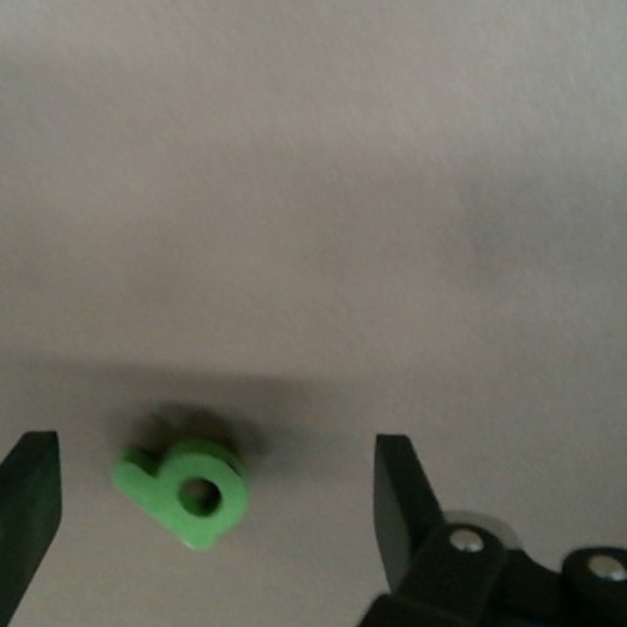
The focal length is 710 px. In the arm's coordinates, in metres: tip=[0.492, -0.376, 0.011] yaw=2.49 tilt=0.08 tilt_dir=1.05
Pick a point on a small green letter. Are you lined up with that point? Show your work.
Small green letter: at (185, 483)
Spot straight below the gripper: (217, 465)
Error right in the image ≈ -0.009 m
Error up in the image ≈ -0.005 m
Image right, in the arm's axes = (cos(yaw), sin(yaw)) = (cos(2.49), sin(2.49)) = (-0.795, 0.606)
Image up, in the arm's axes = (-sin(yaw), cos(yaw)) = (-0.606, -0.795)
Move = error right × image right + error up × image up = -0.009 × (-0.795, 0.606) + (-0.005) × (-0.606, -0.795) = (0.010, -0.001) m
Goal = tip + move = (0.492, -0.376) + (0.010, -0.001) = (0.502, -0.377) m
Length of the move = √(0.010² + (-0.001)²) = 0.010 m
Lined up (within 0.02 m)? 0.010 < 0.02, so yes
